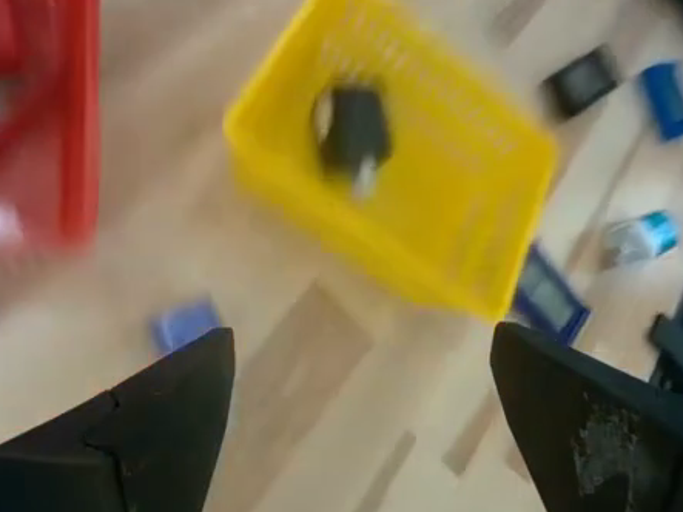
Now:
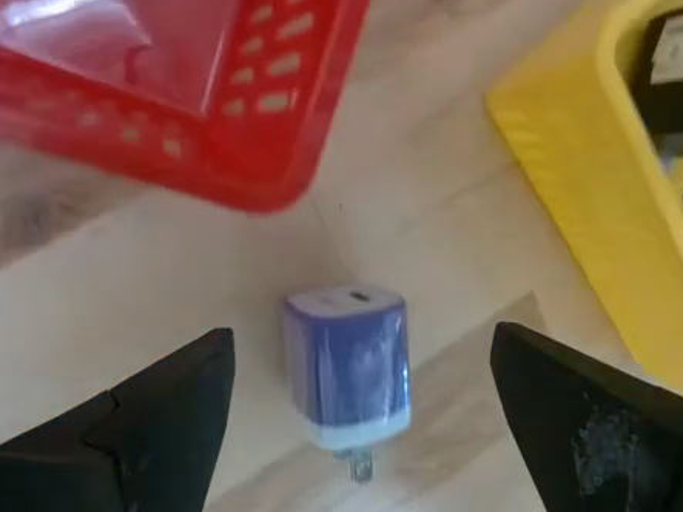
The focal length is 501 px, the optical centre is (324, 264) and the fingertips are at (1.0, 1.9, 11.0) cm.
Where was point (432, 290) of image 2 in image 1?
[246, 292]
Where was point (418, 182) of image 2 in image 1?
[210, 229]
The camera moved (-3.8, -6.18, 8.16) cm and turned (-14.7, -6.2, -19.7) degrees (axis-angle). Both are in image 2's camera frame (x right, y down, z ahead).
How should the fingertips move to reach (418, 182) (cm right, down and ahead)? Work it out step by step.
In image 1: (210, 229)
Lens distortion: small
Corrected for the turn = (210, 229) rotated by (14.7, 6.2, 19.7) degrees = (302, 69)
Parallax in x = 302 - 418 = -116 px
Pixels from centre = 302 - 324 = -22 px
Depth = (focal length * move right - pixels from centre * move ahead) / parallax = (501 * (-3.8) - (-22) * 8.16) / (-116) = (-1903.8 - (-179.52)) / (-116) = -1724.28 / (-116) = 14.9 cm
Right of the camera = (x - centre x) * depth / focal length = (418 - 324) * 14.9 / 501 = 2.8 cm
Down from the camera = (y - centre y) * depth / focal length = (182 - 264) * 14.9 / 501 = -2.4 cm
Offset = (right, down, depth) - fingertips = (2.8, -2.4, 14.9) - (1.0, 1.9, 11.0) = (1.8, -4.3, 3.9) cm
Would the fingertips close on that exact spot? no
